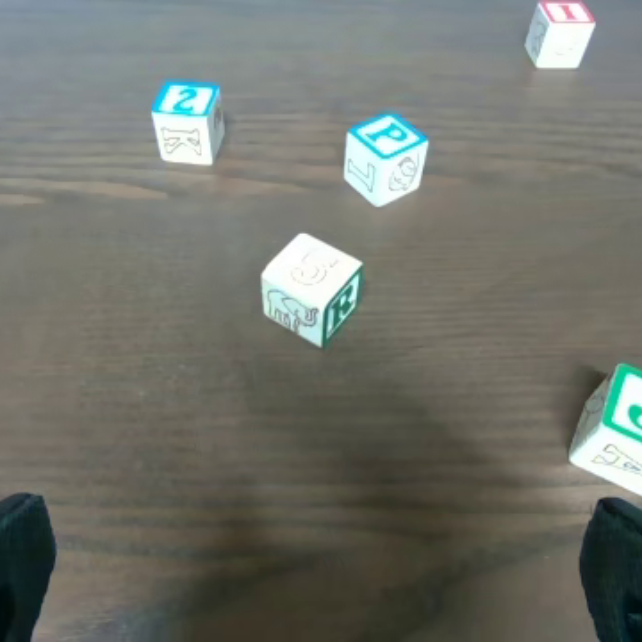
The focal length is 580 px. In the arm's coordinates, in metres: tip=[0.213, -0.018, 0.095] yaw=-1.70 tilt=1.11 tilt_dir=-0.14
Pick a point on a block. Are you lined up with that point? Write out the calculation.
Block: at (639, 425)
Spot straight below the gripper: (299, 636)
Gap right in the picture ≈ 0.112 m
Gap up in the picture ≈ 0.059 m
Picture right, in the arm's axes = (cos(yaw), sin(yaw)) = (cos(-1.70), sin(-1.70)) = (-0.129, -0.992)
Picture up, in the arm's axes = (-sin(yaw), cos(yaw)) = (0.992, -0.129)
Move = gap right × picture right + gap up × picture up = 0.112 × (-0.129, -0.992) + 0.059 × (0.992, -0.129) = (0.044, -0.119) m
New position = tip + move = (0.213, -0.018) + (0.044, -0.119) = (0.257, -0.137) m
Distance to move = √(0.044² + (-0.119)²) = 0.127 m
Lined up (within 0.02 m)? 0.127 ≥ 0.02, so no
